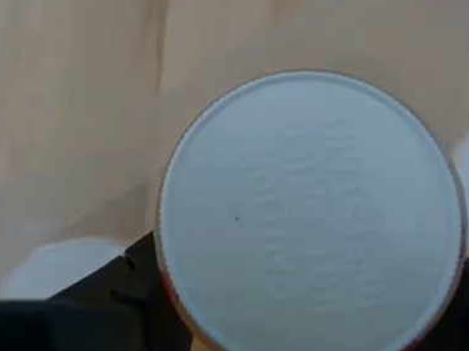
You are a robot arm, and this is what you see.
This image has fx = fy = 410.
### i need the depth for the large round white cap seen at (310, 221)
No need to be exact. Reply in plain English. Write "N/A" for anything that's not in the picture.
The range from the camera to the large round white cap seen at (310, 221) is 6 cm.

